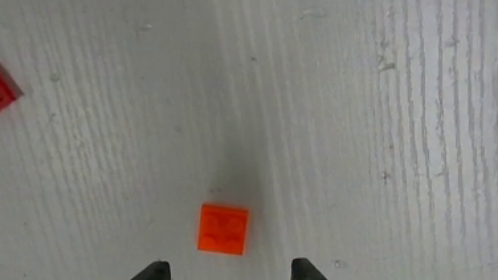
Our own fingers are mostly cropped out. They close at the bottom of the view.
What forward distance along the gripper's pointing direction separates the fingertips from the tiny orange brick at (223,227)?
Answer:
Estimated 26 mm.
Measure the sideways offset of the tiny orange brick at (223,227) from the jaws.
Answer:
Looks like 3 mm to the left.
